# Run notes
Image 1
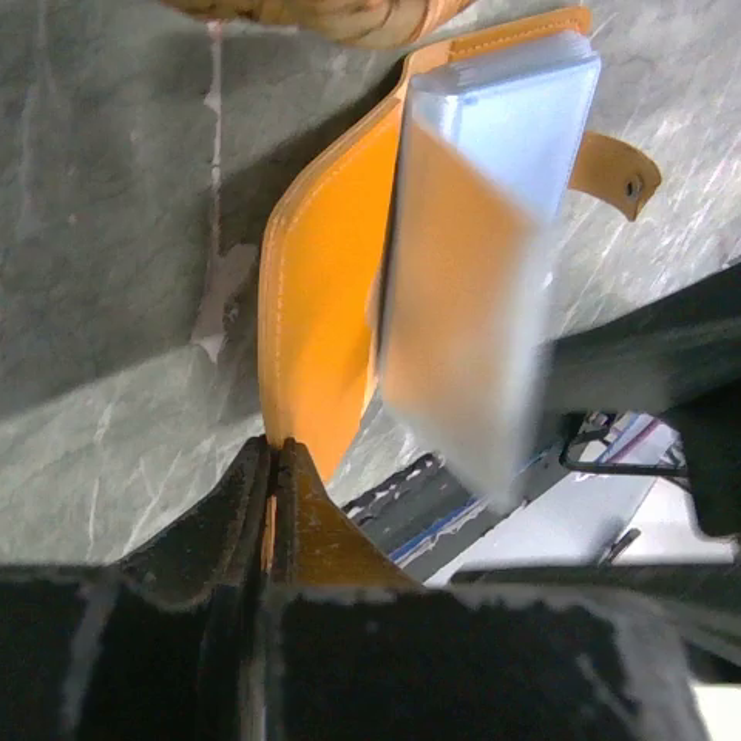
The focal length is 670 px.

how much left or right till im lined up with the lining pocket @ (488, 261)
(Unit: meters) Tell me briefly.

From here, 0.045 m to the right.

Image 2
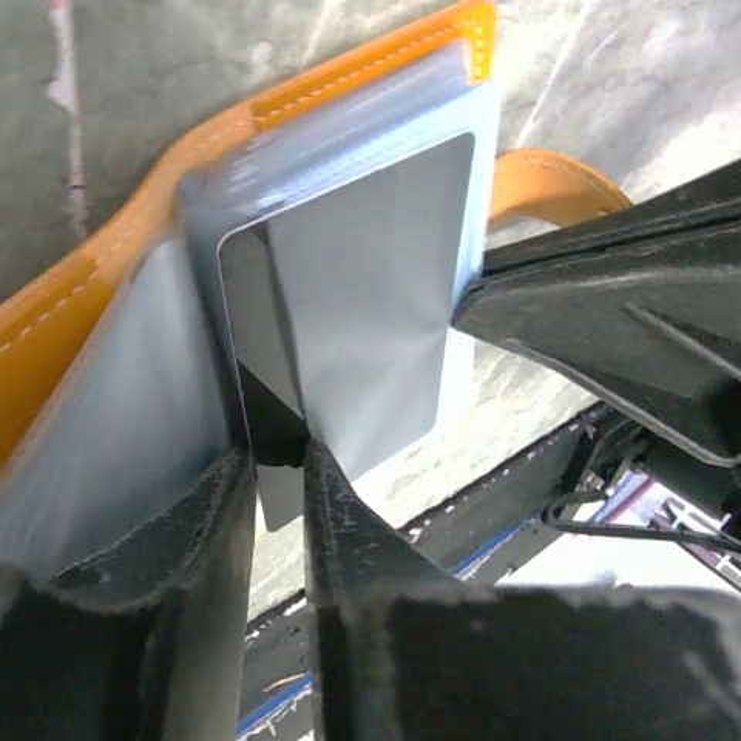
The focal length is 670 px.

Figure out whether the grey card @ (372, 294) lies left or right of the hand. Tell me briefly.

Going by the photo, right.

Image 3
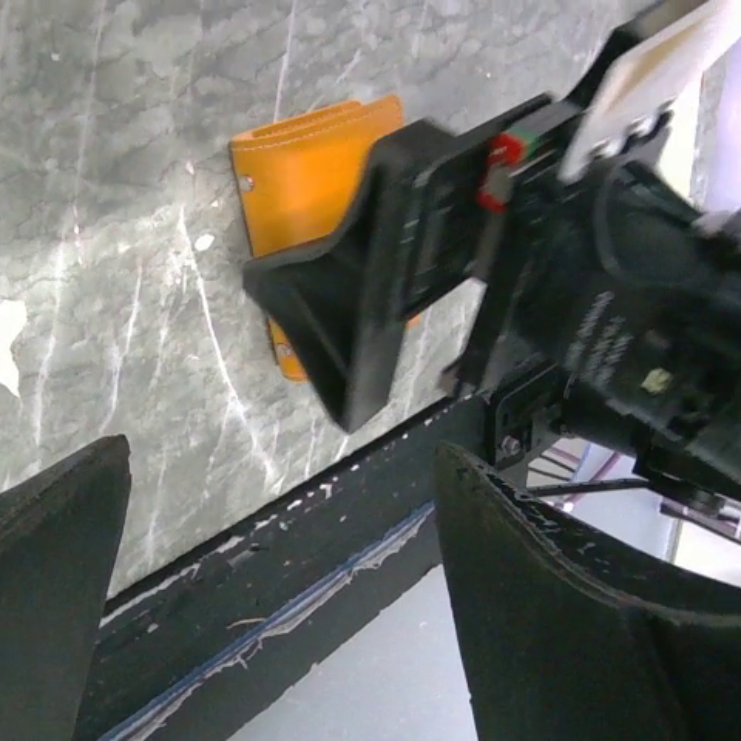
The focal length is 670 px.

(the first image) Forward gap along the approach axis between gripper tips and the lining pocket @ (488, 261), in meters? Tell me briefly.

Approx. 0.030 m.

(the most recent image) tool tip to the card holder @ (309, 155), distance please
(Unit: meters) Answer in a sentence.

Distance is 0.143 m.

